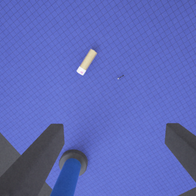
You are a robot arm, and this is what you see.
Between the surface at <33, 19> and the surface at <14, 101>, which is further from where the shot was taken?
the surface at <14, 101>
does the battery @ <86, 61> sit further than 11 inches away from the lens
yes
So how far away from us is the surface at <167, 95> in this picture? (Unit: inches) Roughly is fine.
That's 16 inches.
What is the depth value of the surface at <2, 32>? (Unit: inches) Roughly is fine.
Maybe 16 inches.
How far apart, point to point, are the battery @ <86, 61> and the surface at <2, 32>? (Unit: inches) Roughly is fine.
My estimate is 9 inches.
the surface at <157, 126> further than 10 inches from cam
yes
